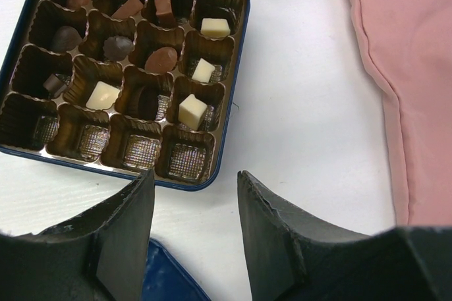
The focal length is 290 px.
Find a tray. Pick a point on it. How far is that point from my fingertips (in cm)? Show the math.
Where the fingertips would meet: pixel (195, 176), depth ≈ 15.0 cm
Tray: pixel (43, 128), depth ≈ 26.4 cm
Forward = object depth - fingertip depth = 26.4 - 15.0 = 11.4 cm
Right of the fingertips ≈ -14.3 cm
Down from the fingertips ≈ -3.1 cm
Straight-line distance = √(forward² + right² + down²) = √(11.4² + (-14.3)² + (-3.1)²) = 18.5 cm
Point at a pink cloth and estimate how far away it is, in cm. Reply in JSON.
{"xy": [416, 20], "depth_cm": 27.4}
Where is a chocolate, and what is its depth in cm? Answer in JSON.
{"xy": [161, 60], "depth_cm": 26.6}
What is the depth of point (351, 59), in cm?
29.6
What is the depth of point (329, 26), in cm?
30.2
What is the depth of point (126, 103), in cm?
24.8
